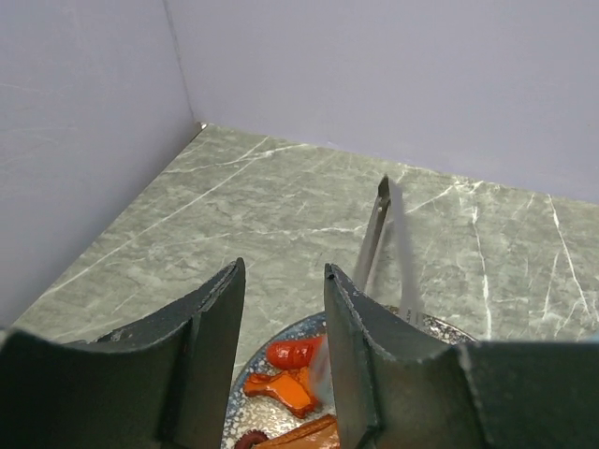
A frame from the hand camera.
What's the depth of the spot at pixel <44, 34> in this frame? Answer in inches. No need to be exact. Approximately 15in.
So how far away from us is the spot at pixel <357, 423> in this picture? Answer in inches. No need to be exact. Roughly 3in.
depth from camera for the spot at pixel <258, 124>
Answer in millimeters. Estimated at 607mm.
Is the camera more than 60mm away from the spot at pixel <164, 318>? Yes.
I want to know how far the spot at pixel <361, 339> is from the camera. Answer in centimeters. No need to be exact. Estimated at 8cm.
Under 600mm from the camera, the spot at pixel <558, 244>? Yes.
